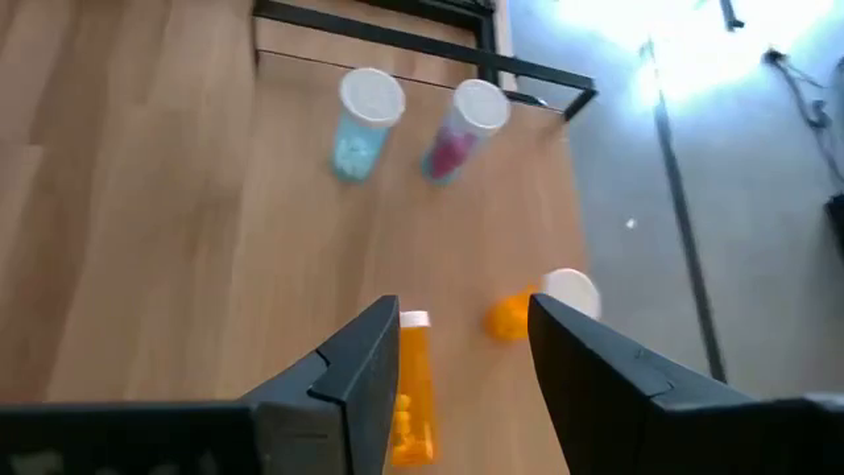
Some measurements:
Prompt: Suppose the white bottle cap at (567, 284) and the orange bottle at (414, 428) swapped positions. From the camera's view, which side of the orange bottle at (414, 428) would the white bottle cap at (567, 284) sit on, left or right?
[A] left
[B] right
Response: A

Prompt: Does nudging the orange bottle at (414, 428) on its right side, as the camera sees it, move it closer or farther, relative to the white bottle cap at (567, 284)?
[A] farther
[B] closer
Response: A

